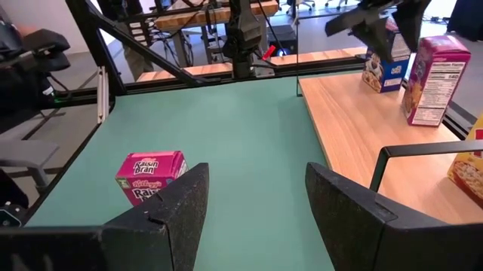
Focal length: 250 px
1. Horizontally in the frame, is the hand to the right or left of the yellow cereal box at (465, 172)?
[A] left
[B] right
[A] left
2. In the picture, would the yellow cereal box at (465, 172) be moved right or left to get to the pink Raisin Bran box at (149, 169)?
[A] right
[B] left
[B] left
3. Would a 6.5 cm forward shift leave the gripper's fingertips short of the pink Raisin Bran box at (149, 169)?
[A] No
[B] Yes
[B] Yes
